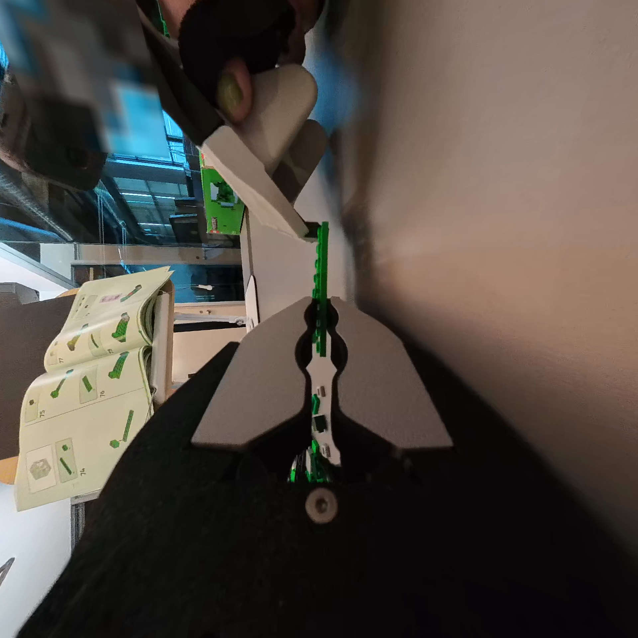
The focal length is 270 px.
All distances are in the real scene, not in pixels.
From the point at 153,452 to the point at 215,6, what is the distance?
152 millimetres

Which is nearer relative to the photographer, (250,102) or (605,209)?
(605,209)

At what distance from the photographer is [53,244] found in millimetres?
3110

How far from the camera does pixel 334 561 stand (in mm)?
43

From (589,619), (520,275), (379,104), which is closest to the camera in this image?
(589,619)

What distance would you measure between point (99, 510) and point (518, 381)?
9.6cm

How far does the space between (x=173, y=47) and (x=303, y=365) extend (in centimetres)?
14.5

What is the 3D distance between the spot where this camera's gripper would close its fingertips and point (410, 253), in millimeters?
57

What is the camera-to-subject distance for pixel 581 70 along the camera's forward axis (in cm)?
5.2

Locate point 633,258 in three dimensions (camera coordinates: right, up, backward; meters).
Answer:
(0.056, 0.011, -0.047)

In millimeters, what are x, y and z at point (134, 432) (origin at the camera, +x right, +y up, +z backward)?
(-261, -160, -379)

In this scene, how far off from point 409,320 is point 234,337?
398.7 cm

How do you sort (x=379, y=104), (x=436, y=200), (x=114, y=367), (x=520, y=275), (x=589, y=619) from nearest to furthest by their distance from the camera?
(x=589, y=619), (x=520, y=275), (x=436, y=200), (x=379, y=104), (x=114, y=367)

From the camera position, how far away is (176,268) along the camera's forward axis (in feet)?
12.342

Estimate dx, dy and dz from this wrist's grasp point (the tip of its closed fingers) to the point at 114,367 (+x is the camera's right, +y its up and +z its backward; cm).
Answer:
(-30.6, -8.1, -25.7)

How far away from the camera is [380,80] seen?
0.362ft

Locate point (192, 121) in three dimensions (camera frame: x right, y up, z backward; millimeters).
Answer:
(-51, 80, -108)

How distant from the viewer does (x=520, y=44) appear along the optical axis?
6.2cm

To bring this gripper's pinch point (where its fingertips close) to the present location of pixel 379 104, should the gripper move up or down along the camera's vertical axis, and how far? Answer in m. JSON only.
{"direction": "up", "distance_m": 0.081}

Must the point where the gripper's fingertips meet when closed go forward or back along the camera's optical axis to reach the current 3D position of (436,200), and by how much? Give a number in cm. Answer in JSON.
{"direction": "back", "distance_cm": 5.7}

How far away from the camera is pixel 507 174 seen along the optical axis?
6.6 centimetres

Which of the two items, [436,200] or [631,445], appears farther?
[436,200]

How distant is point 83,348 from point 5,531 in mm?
4216

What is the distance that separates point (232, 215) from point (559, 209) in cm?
60.2

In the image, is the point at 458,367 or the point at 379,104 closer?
the point at 458,367

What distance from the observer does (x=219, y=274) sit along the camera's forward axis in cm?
394.0

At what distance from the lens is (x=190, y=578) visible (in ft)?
0.135
